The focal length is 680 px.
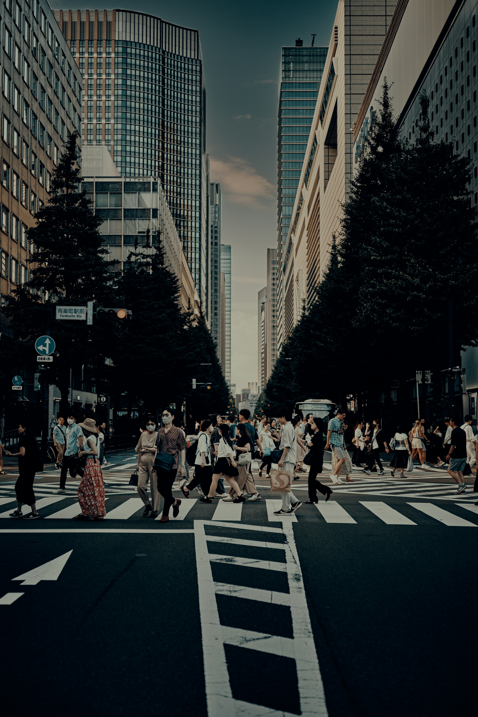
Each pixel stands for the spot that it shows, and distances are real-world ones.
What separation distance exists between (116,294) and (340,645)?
101ft

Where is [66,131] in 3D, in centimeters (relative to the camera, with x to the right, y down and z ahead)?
(-1516, -1994, 6003)

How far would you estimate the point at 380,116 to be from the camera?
52969 mm

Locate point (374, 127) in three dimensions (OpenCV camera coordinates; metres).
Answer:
(9.75, -16.60, 49.19)

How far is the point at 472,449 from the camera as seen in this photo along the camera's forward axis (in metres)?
19.3

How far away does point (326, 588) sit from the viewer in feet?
21.3

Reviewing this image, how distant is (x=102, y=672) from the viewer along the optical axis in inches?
165

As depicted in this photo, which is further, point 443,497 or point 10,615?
point 443,497

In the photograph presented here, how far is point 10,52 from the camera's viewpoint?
4325cm

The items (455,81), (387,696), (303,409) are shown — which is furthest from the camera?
(303,409)

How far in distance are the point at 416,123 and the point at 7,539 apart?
31.6m

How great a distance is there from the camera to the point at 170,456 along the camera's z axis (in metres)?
10.7

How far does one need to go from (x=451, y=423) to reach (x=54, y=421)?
2541 centimetres

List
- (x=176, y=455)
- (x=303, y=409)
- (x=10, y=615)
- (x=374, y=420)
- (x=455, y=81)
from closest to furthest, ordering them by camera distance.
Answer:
(x=10, y=615) < (x=176, y=455) < (x=374, y=420) < (x=455, y=81) < (x=303, y=409)

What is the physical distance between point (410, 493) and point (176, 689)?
1268 cm

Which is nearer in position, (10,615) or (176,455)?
(10,615)

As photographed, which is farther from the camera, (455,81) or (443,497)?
(455,81)

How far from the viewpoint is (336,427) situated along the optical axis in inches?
726

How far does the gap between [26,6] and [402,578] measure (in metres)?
50.4

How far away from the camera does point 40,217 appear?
1238 inches

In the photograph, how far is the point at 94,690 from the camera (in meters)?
3.93

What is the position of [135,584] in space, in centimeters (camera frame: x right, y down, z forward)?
(-100, 217, 657)

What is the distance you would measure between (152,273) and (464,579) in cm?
4526
